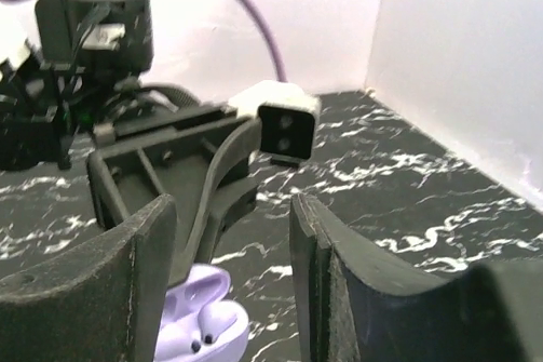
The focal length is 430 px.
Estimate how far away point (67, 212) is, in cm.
47.7
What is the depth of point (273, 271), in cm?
42.3
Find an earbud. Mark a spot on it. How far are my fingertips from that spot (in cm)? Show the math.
Where the fingertips would meet: at (232, 201), depth ≈ 14.9 cm
Earbud: at (215, 317), depth ≈ 18.0 cm
Forward = object depth − fingertip depth = 18.0 − 14.9 = 3.1 cm
Right of the fingertips ≈ -0.9 cm
Down from the fingertips ≈ 5.3 cm
Distance = √(forward² + right² + down²) = √(3.1² + (-0.9)² + 5.3²) = 6.2 cm
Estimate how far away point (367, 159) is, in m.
0.624
